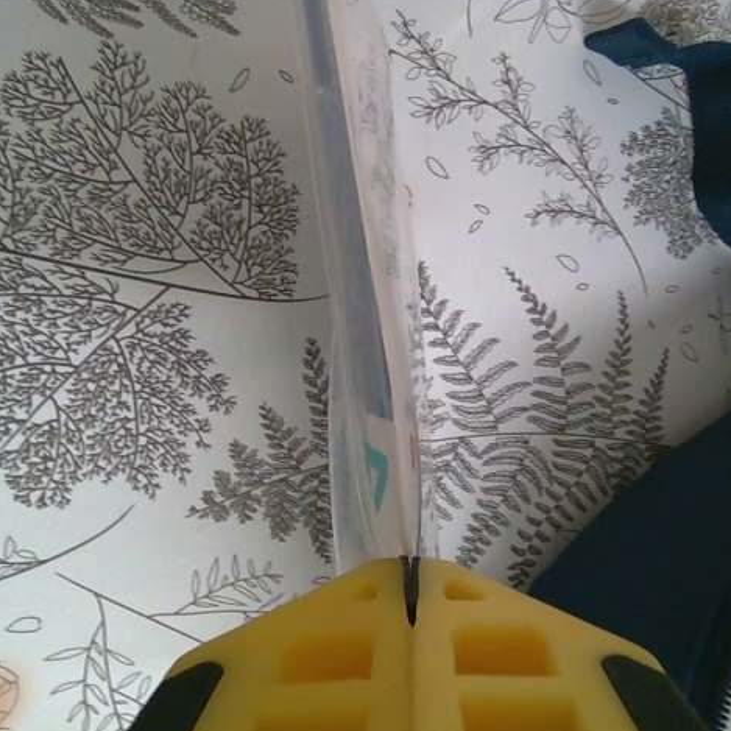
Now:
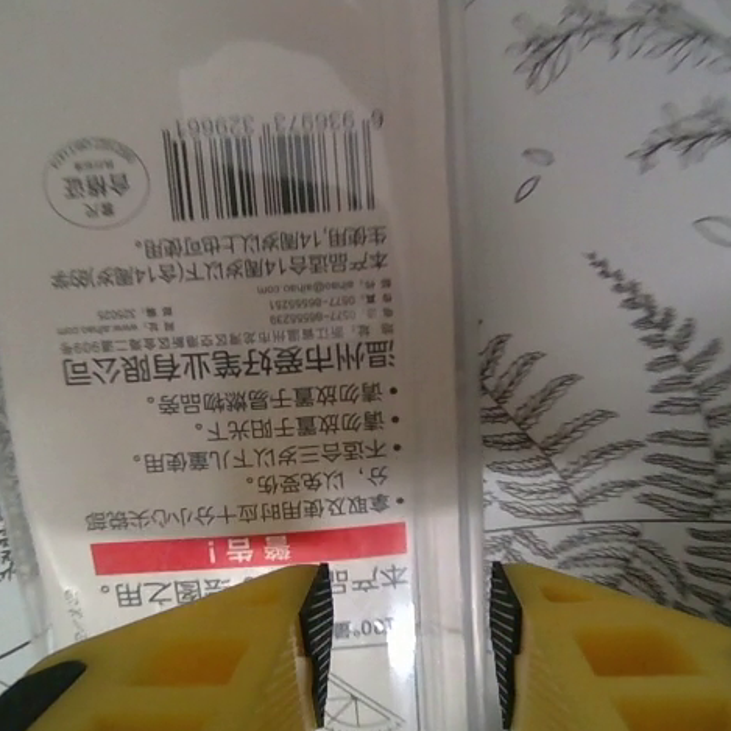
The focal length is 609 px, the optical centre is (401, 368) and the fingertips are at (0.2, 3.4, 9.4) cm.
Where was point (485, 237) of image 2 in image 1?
[453, 250]
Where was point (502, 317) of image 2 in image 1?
[461, 300]
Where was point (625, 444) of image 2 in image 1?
[522, 384]
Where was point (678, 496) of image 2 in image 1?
[548, 417]
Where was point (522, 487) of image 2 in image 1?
[465, 409]
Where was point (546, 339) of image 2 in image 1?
[482, 315]
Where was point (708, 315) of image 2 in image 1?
[562, 309]
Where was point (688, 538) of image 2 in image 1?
[553, 445]
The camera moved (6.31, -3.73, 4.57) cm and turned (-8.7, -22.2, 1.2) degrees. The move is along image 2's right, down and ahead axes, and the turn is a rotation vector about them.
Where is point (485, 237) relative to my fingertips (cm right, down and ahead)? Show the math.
Same point in image 1: (453, 250)
Lens distortion: small
Corrected for the turn = (453, 250) rotated by (8.7, 22.2, -1.2) degrees = (718, 124)
Disparity in x = 718 − 485 = 233 px
Pixels from centre = 718 − 401 = 317 px
Depth = (focal length × move right − pixels from centre × move ahead) ÷ disparity = (609 × 6.31 − 317 × 4.57) ÷ 233 = (3842.79 − 1448.69) ÷ 233 = 2394.1 ÷ 233 = 10.3 cm
Right of the camera = (x − centre x) × depth ÷ focal length = (485 − 401) × 10.3 ÷ 609 = 1.4 cm
Down from the camera = (y − centre y) × depth ÷ focal length = (237 − 368) × 10.3 ÷ 609 = -2.2 cm
From the fingertips = (right, down, depth) − fingertips = (1.4, -2.2, 10.3) − (0.2, 3.4, 9.4) = (1.2, -5.6, 0.9) cm
If I closed now, would that point be between the fingertips? no
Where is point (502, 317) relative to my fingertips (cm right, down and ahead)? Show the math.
Same point in image 1: (461, 300)
Lens distortion: small
Corrected for the turn = (461, 300) rotated by (8.7, 22.2, -1.2) degrees = (727, 183)
Disparity in x = 727 − 502 = 225 px
Pixels from centre = 727 − 401 = 326 px
Depth = (focal length × move right − pixels from centre × move ahead) ÷ disparity = (609 × 6.31 − 326 × 4.57) ÷ 225 = (3842.79 − 1489.82) ÷ 225 = 2352.97 ÷ 225 = 10.5 cm
Right of the camera = (x − centre x) × depth ÷ focal length = (502 − 401) × 10.5 ÷ 609 = 1.7 cm
Down from the camera = (y − centre y) × depth ÷ focal length = (317 − 368) × 10.5 ÷ 609 = -0.9 cm
From the fingertips = (right, down, depth) − fingertips = (1.7, -0.9, 10.5) − (0.2, 3.4, 9.4) = (1.5, -4.3, 1.1) cm
If I closed now, would that point be between the fingertips? no
